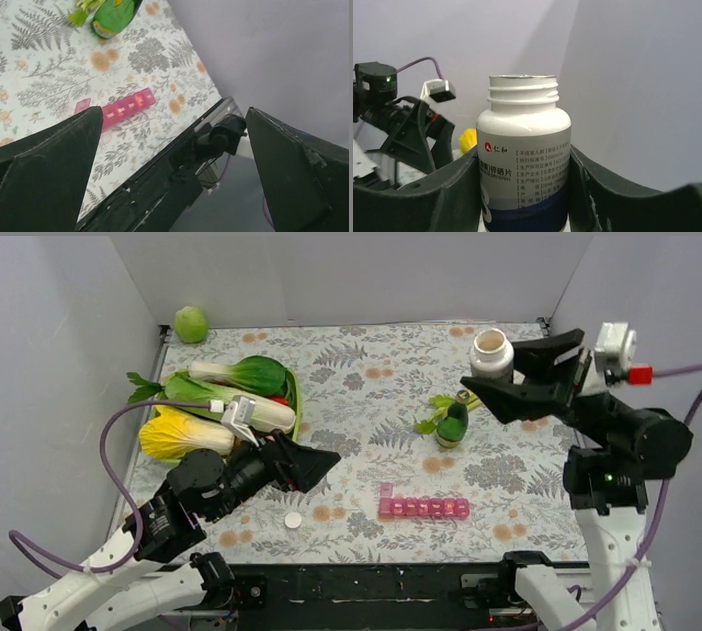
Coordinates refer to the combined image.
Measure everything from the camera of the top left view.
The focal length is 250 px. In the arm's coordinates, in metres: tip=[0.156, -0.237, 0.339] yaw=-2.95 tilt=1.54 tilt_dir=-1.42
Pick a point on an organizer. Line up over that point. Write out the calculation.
Organizer: pixel (122, 111)
Where the gripper would land: (9, 196)
Error right in the image ≈ 0.131 m
Error up in the image ≈ 0.174 m
Image right, in the arm's axes = (cos(yaw), sin(yaw)) = (cos(-2.95), sin(-2.95)) = (-0.982, -0.190)
Image up, in the arm's axes = (-sin(yaw), cos(yaw)) = (0.190, -0.982)
Move = error right × image right + error up × image up = 0.131 × (-0.982, -0.190) + 0.174 × (0.190, -0.982) = (-0.096, -0.196) m
New position = tip + move = (0.156, -0.237) + (-0.096, -0.196) = (0.060, -0.433) m
Distance to move = √((-0.096)² + (-0.196)²) = 0.218 m
Lined up to begin with (within 0.02 m)? 0.218 ≥ 0.02, so no
